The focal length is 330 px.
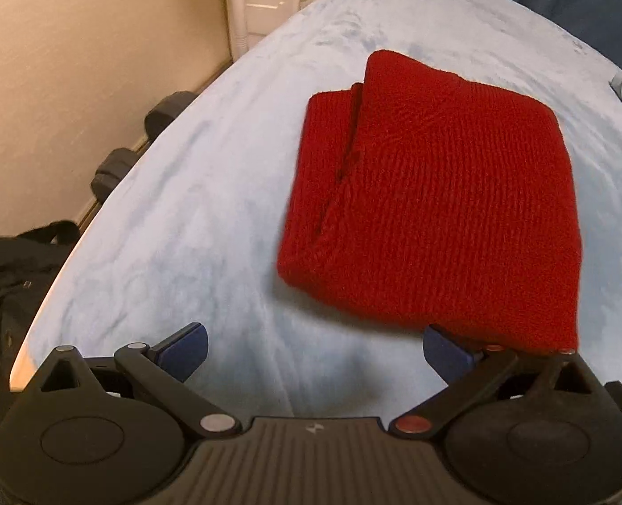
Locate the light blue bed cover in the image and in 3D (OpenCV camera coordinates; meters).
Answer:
(203, 215), at (-0.094, -0.032, 0.277)

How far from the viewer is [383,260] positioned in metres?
0.21

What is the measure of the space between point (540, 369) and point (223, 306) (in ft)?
0.69

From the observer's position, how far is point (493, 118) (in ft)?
0.85

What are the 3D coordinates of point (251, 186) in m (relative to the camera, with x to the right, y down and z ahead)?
(-0.054, -0.060, 0.295)

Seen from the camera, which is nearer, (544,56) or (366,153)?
(366,153)

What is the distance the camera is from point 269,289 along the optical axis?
0.25 meters

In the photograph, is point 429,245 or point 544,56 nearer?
point 429,245

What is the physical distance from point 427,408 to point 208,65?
3.785 ft

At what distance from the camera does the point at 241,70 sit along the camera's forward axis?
0.39m

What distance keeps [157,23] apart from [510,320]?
0.96 meters

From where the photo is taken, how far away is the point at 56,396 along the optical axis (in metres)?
0.06

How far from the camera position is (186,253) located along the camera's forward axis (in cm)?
25.8

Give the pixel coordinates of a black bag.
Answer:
(10,278)

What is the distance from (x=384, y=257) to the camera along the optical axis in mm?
212

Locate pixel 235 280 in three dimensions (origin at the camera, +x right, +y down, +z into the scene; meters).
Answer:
(-0.058, 0.021, 0.251)

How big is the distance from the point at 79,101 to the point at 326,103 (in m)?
0.62

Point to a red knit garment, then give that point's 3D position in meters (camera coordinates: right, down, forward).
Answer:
[434, 197], at (0.087, -0.039, 0.222)

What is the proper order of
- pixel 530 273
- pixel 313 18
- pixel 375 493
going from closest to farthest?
1. pixel 375 493
2. pixel 530 273
3. pixel 313 18

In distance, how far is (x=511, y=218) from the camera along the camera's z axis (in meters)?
0.21
